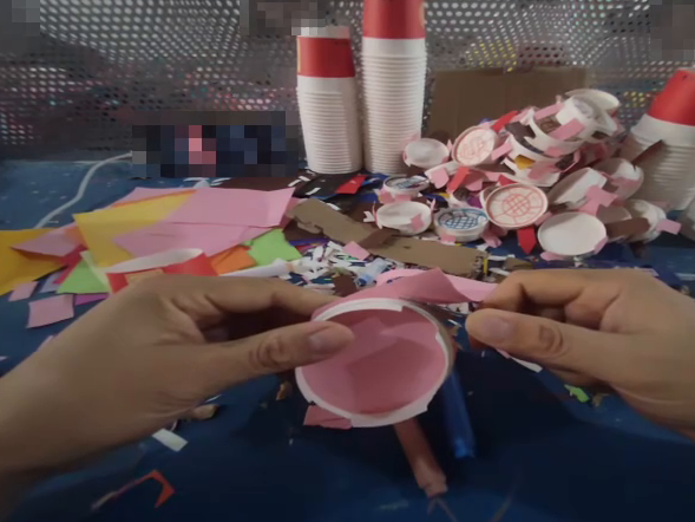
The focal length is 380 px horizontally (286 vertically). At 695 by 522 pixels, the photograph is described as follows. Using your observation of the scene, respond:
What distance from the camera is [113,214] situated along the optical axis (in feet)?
1.290

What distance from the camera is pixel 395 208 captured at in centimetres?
37.5

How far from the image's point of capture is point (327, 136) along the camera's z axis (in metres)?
0.454

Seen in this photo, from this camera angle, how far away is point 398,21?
0.351 meters

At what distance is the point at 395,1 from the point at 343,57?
8.2 centimetres

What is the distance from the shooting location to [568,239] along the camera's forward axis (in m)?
0.302

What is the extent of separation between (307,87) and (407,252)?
0.909 feet

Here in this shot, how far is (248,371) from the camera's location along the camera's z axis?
5.80 inches

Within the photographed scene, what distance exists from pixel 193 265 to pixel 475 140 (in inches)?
11.66

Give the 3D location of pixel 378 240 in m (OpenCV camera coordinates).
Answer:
(0.030, -0.025, 0.343)

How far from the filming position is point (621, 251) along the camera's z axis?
12.03 inches

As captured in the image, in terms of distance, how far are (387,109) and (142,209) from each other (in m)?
0.289

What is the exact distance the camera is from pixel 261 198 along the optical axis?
410mm

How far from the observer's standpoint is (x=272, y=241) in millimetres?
359

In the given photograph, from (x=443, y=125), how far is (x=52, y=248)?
0.430 m

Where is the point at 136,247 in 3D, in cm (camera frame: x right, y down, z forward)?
(-17.8, -1.6, 35.8)

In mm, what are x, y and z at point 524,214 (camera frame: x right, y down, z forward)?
(157, -55, 317)

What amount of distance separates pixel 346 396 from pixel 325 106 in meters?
0.399
